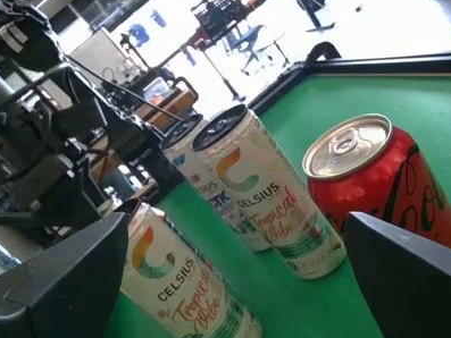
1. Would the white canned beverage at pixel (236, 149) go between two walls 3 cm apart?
No
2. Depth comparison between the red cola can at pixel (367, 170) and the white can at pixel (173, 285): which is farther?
white can
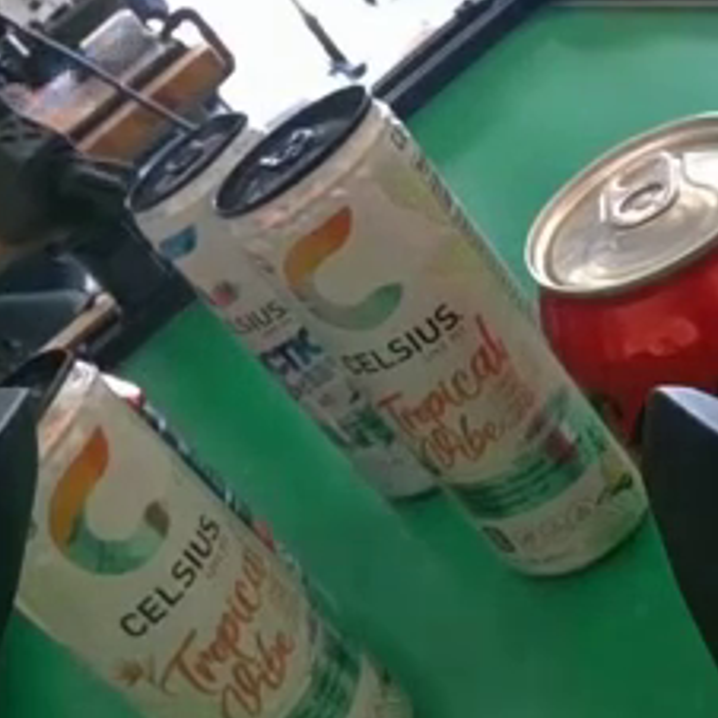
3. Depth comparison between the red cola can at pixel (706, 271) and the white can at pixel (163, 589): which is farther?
white can
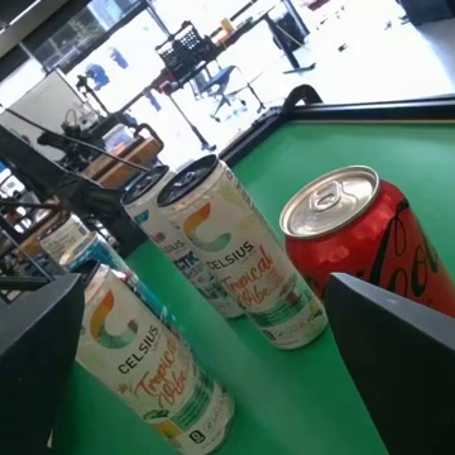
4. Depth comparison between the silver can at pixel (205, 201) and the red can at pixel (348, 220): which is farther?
silver can
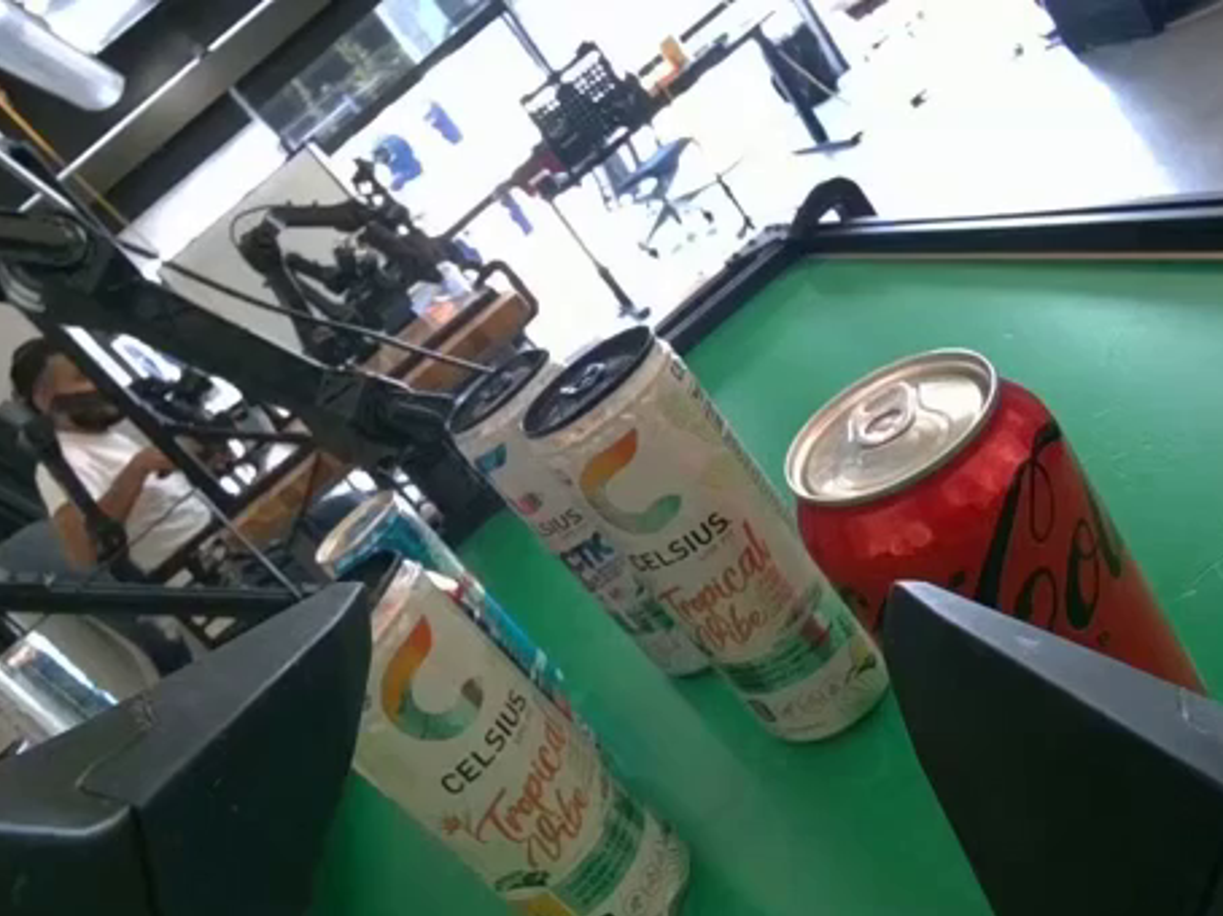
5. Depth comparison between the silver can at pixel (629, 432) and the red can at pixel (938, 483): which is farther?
silver can
